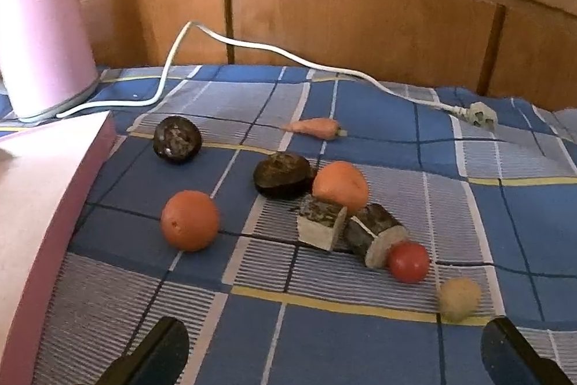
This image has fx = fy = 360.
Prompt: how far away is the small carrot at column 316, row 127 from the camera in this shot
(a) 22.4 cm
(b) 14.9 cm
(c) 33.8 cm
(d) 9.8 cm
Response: c

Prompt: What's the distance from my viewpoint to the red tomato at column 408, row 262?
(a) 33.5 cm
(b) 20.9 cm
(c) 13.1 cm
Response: b

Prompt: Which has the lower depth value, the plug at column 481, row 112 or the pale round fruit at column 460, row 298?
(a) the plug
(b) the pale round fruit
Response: b

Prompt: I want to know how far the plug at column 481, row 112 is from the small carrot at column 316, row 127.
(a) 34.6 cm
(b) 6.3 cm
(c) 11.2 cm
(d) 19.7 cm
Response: d

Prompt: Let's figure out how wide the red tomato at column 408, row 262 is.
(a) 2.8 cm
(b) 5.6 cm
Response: a

